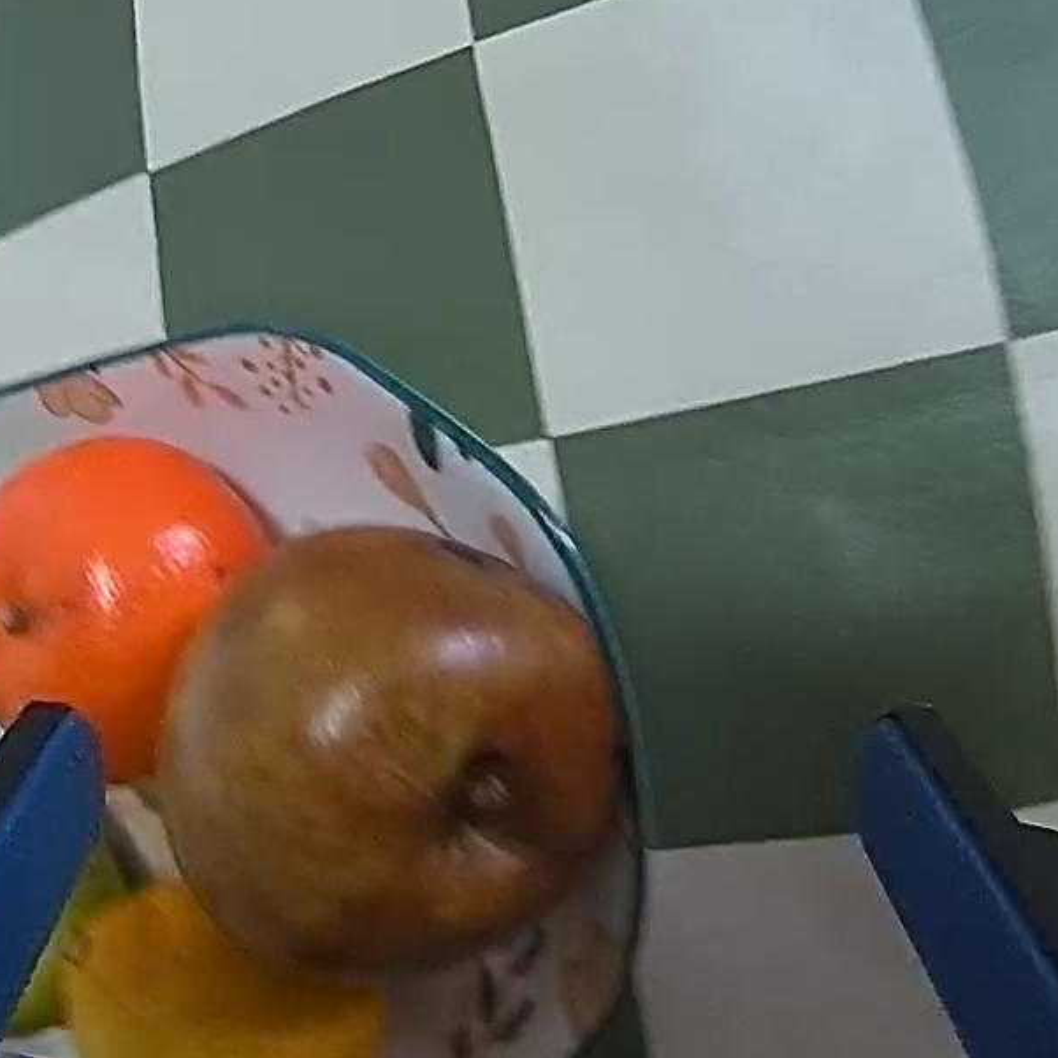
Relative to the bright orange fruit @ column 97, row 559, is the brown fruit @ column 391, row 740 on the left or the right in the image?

right

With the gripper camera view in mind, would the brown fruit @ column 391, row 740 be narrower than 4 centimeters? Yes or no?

No

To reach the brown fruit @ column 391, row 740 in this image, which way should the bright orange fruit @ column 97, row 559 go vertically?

down

